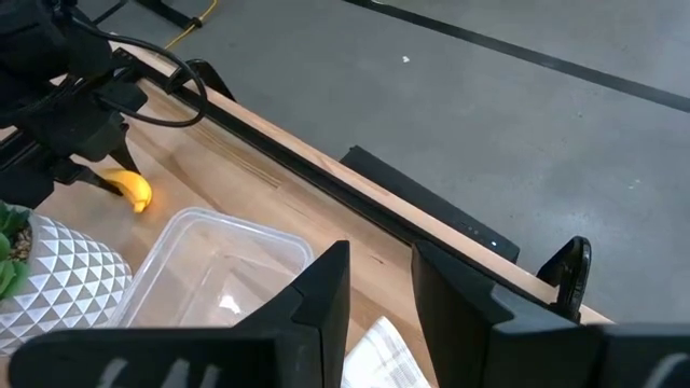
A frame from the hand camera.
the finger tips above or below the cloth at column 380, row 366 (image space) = above
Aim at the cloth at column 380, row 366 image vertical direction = down
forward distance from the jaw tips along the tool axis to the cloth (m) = 0.137
